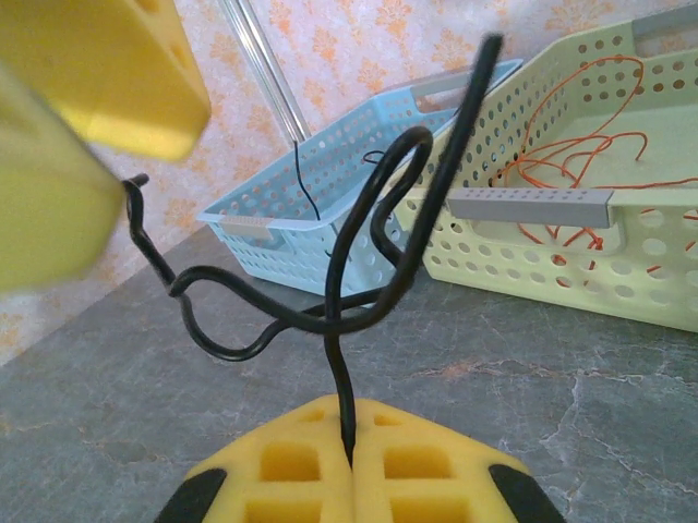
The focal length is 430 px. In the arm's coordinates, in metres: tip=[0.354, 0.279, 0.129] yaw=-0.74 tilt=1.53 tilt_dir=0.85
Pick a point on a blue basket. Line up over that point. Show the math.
Blue basket: at (267, 222)
Where the gripper would land: below the image
Error right in the image ≈ -0.077 m
Error up in the image ≈ 0.218 m
Image right, in the arm's axes = (cos(yaw), sin(yaw)) = (cos(-0.74), sin(-0.74)) = (0.738, -0.674)
Image up, in the arm's axes = (-sin(yaw), cos(yaw)) = (0.674, 0.738)
Move = error right × image right + error up × image up = -0.077 × (0.738, -0.674) + 0.218 × (0.674, 0.738) = (0.090, 0.213) m
Goal = tip + move = (0.354, 0.279) + (0.090, 0.213) = (0.444, 0.492) m
Length of the move = √(0.090² + 0.213²) = 0.231 m
Already lined up (within 0.02 m)? 0.231 ≥ 0.02, so no
